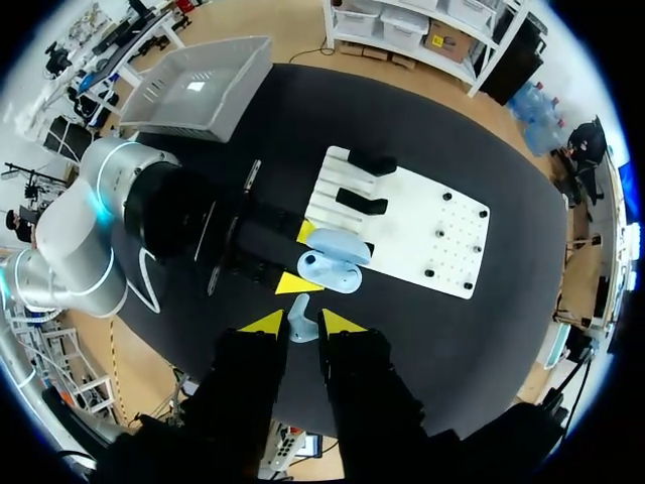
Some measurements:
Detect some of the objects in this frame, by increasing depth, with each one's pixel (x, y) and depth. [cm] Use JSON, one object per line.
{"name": "black plastic block", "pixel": [375, 165], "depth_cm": 27.2}
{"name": "black plastic block", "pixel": [345, 197], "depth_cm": 27.4}
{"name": "white perforated board", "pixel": [432, 235], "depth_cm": 27.8}
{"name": "gray plastic bin", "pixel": [204, 91], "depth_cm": 36.5}

